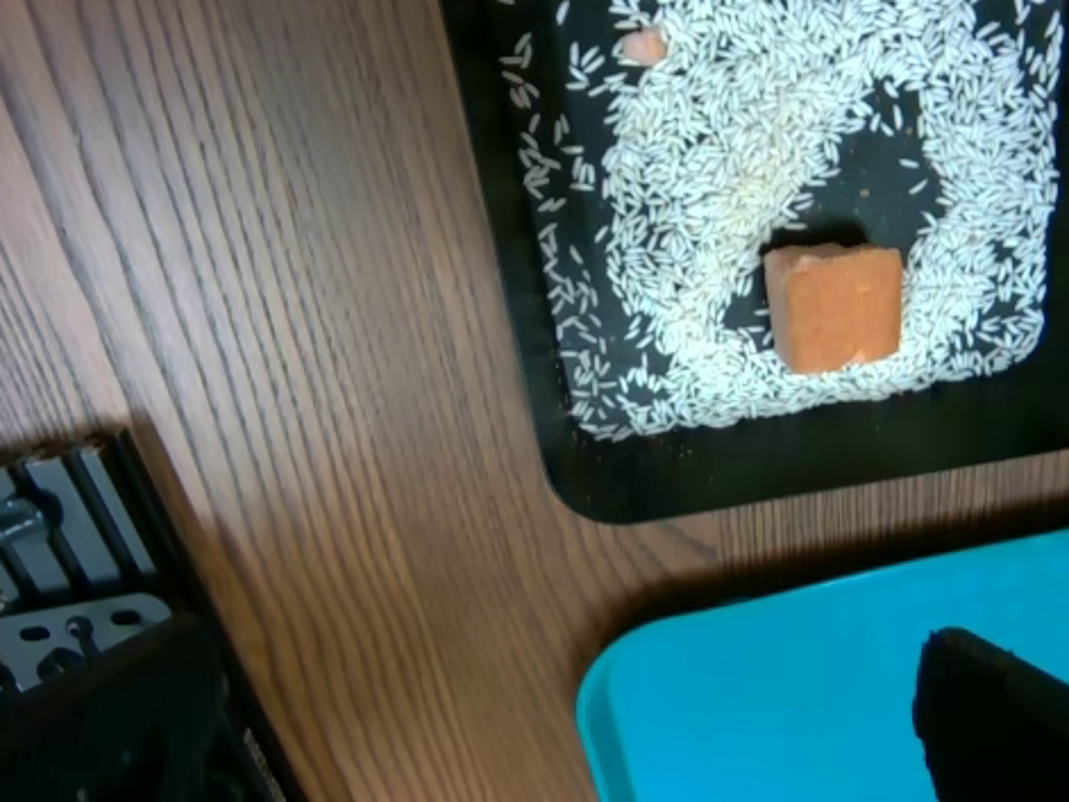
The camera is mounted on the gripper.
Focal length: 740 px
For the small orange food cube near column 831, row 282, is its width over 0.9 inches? yep
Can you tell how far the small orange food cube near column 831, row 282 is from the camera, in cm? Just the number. 22.1
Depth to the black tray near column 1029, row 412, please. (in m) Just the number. 0.262
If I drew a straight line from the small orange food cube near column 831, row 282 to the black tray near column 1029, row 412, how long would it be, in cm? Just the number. 10.3
